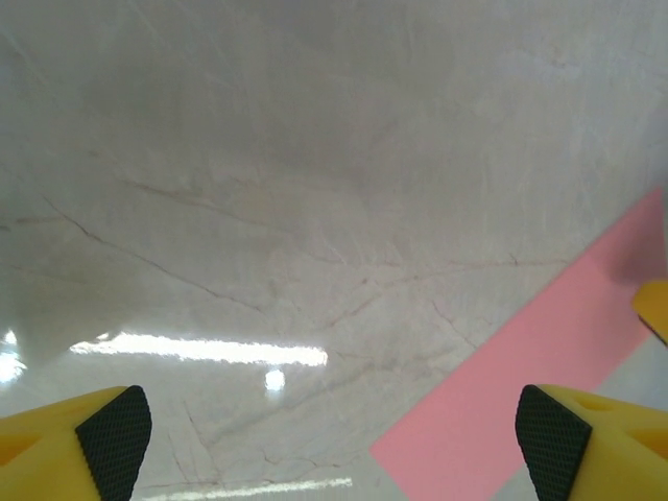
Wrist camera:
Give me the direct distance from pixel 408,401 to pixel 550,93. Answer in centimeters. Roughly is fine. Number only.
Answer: 14
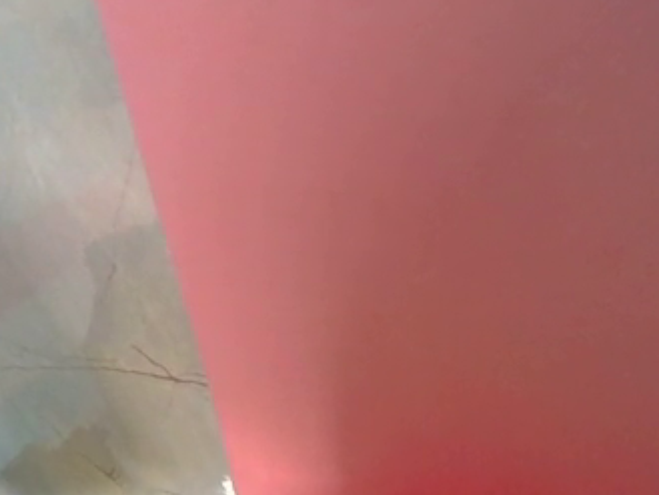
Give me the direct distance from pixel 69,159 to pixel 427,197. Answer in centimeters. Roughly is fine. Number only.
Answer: 5
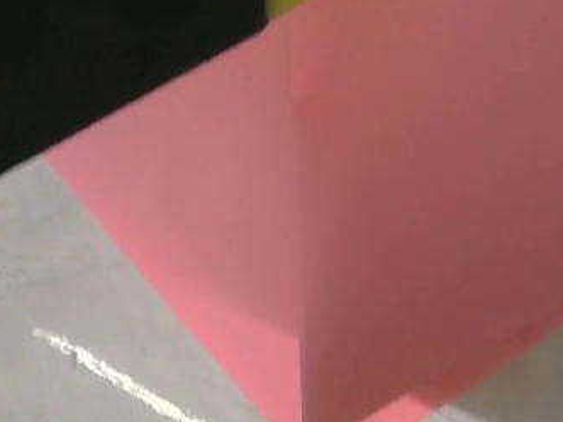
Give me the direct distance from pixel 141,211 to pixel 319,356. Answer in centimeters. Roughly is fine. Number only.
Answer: 4
